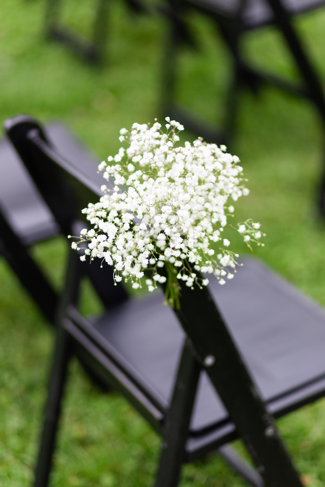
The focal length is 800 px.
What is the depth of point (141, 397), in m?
1.166
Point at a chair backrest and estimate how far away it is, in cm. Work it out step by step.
Position in the image: (63, 191)
Edge pixels: (20, 115), (120, 301)
Size in the image = sqrt((120 - 20)^2 + (301 - 115)^2) = 211 px
True size: about 30.4 cm
Distance from the camera = focal length * true size / size in the image = 800 * 30.4 / 211 = 115.3 cm
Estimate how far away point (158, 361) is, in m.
1.229
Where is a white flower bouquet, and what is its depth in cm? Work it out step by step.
Position in the image: (167, 210)
Edge pixels: (151, 291), (179, 124)
Size in the image = sqrt((179 - 151)^2 + (291 - 124)^2) = 169 px
True size: about 19.1 cm
Distance from the camera = focal length * true size / size in the image = 800 * 19.1 / 169 = 90.4 cm
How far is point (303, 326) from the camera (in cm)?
128.2
